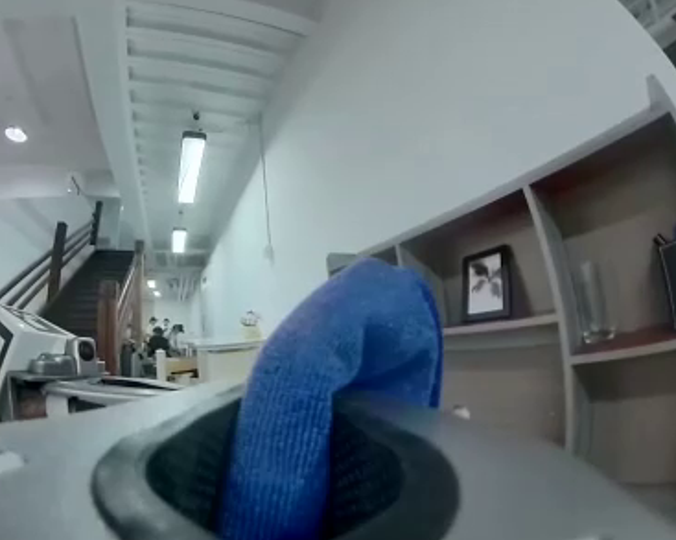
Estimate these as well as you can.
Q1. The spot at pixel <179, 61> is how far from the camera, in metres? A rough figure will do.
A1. approximately 1.42 metres

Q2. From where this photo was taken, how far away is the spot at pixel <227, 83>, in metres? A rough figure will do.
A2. approximately 1.74 metres

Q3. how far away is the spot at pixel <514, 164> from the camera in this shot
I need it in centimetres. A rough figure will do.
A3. approximately 56 centimetres

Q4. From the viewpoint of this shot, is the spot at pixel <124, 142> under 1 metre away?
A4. no

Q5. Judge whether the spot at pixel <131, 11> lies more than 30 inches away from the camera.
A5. yes

